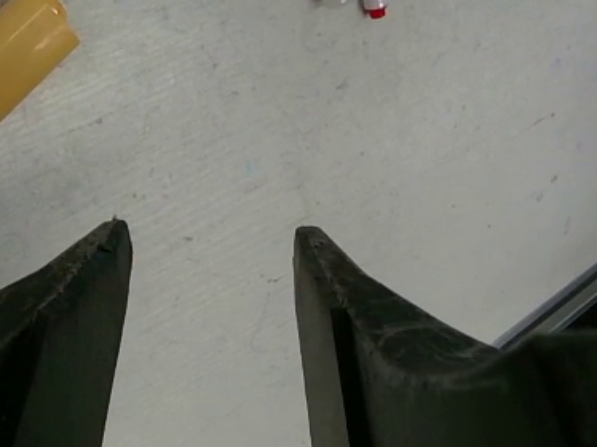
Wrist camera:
Operator: Taking depth into account, what's the distance between pixel x=369, y=430 and pixel x=596, y=165 in centimetres? Digits only.
Robot: 43.0
Operator: Roughly how far is pixel x=45, y=131 from pixel x=147, y=331 in the actual scene in centimetres? Digits only.
Robot: 10.3
Operator: What's the range from the camera to pixel x=369, y=430 in centimetres? Digits only.
Robot: 7.3
Operator: Work out how far pixel x=45, y=198 is from the camera's viewpoint. (in centimetres) Digits only.
Robot: 21.7
Operator: Please report the distance between the lens and pixel x=181, y=152. (in centimetres) Digits only.
Robot: 24.4
Operator: How far away from the viewer does pixel x=396, y=414 sit in centimetres? Digits only.
Robot: 6.1
Operator: 100 cm — is pixel x=596, y=165 closer than that to the camera?
Robot: Yep
Operator: How far back from the lens is pixel x=147, y=331 in centimetres? Digits only.
Robot: 27.1
